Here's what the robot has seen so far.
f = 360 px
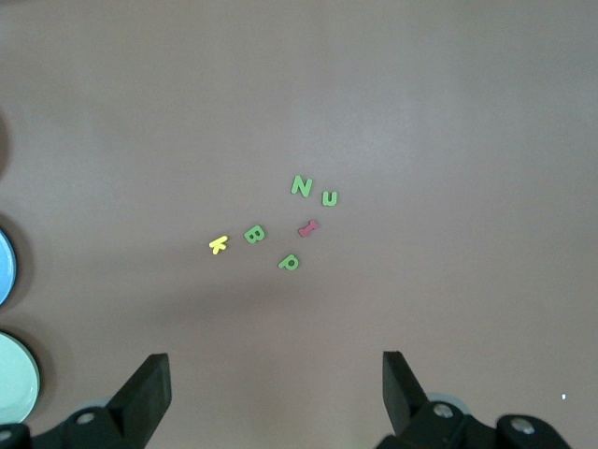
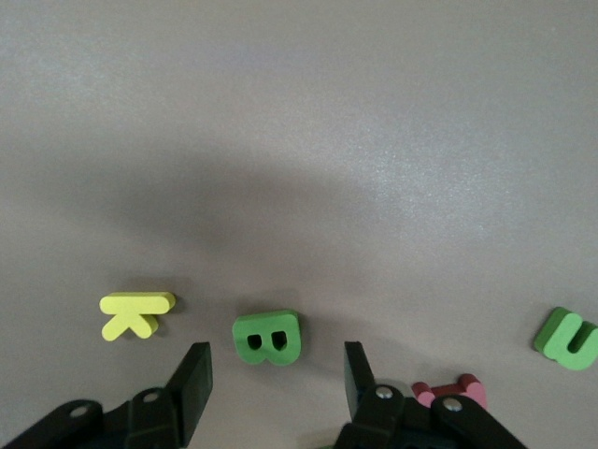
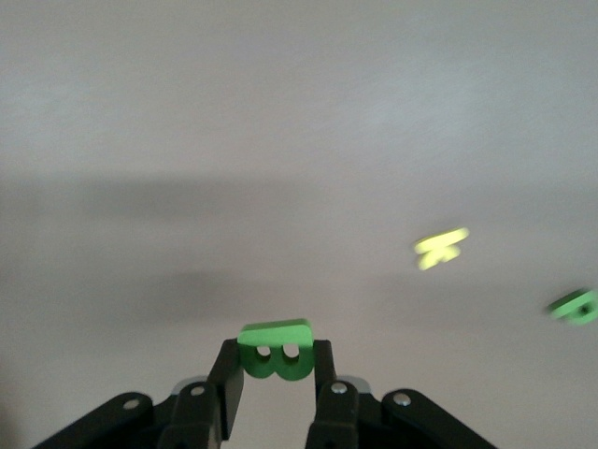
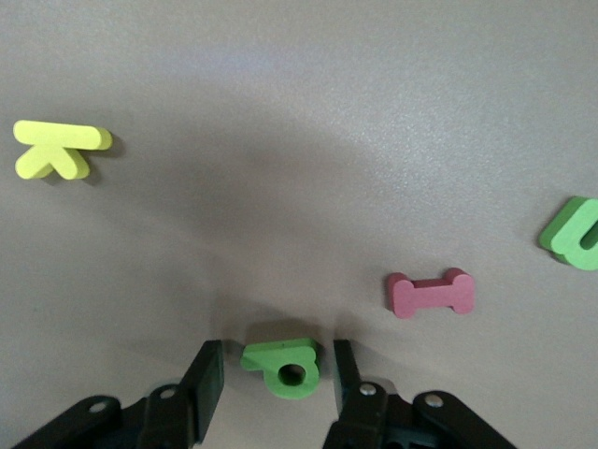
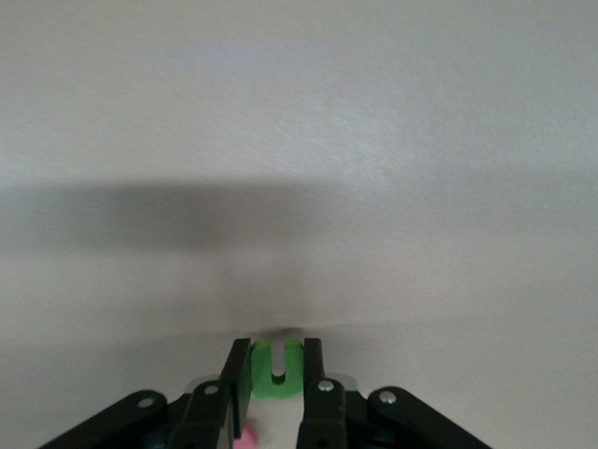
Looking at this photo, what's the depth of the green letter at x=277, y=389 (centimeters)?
14.8 cm.
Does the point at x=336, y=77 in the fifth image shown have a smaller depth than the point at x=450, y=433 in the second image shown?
No.
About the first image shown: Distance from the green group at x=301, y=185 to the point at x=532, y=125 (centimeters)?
39.5 cm.
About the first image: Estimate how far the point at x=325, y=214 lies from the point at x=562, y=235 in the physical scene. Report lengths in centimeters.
40.7 cm.
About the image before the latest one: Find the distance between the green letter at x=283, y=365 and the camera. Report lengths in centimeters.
15.0 cm.
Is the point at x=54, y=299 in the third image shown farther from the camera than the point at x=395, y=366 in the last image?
Yes.
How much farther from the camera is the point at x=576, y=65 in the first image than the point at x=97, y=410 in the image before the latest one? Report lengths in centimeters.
47.7 cm.
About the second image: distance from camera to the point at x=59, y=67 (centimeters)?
16.3 cm.
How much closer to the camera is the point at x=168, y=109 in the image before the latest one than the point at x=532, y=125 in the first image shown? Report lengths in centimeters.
45.5 cm.
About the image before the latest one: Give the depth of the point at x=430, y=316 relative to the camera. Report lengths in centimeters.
15.1 cm.
